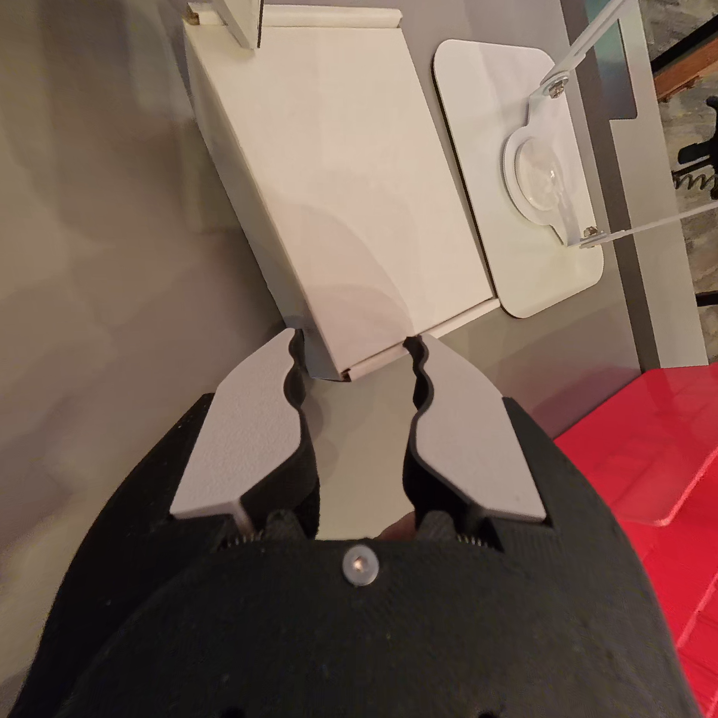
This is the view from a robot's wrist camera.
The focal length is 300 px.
Q1. How far off is pixel (567, 24) from pixel (233, 304) (centimetres)? Just the number.
A1. 44.7

Q2. farther from camera: pixel (40, 388) or pixel (567, 24)?
A2. pixel (567, 24)

Q3. Along the viewing direction, how far away is pixel (233, 304) (centimetres)? Just the number.
A3. 16.5

Q4. What is the depth value of pixel (639, 138) (centimetres)? Just the number.
A4. 36.8

Q5. What's the z-distance of pixel (713, 128) from the camera (centimetres)? Just the number.
A5. 227.7

Q6. Along the viewing direction, how far away is pixel (217, 567) (centimetres)? Just the number.
A6. 4.9

Q7. Guess how far pixel (208, 107) is from the lens. Give it in centimetres. Just the number.
A7. 12.9

Q8. Quick check: how far is pixel (208, 107) from pixel (639, 138) (centimetres)? Just the number.
A8. 50.0

